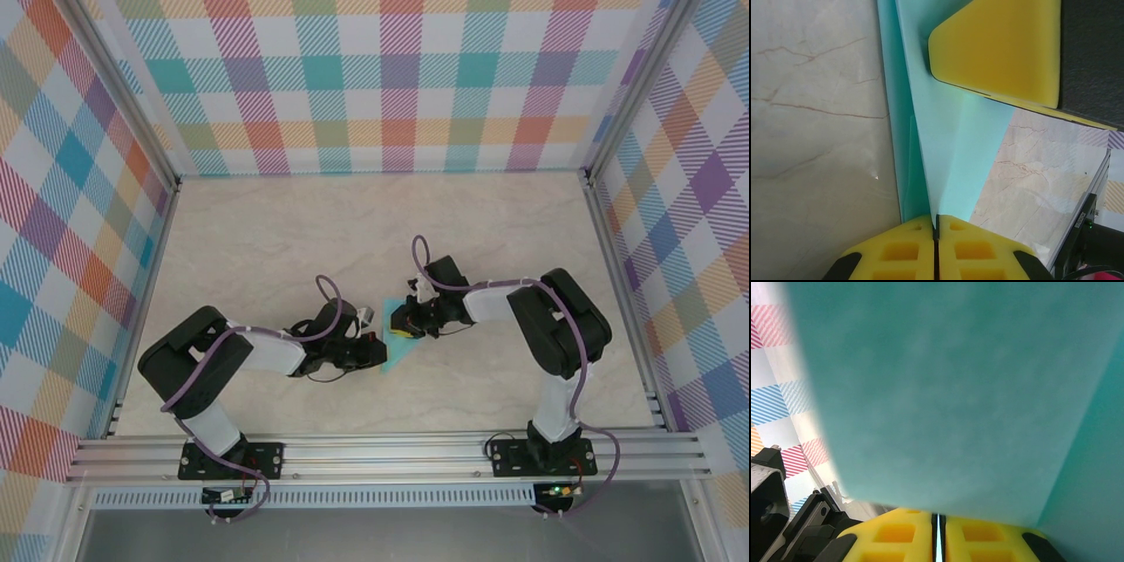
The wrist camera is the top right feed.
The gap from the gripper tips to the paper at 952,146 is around 3 cm.
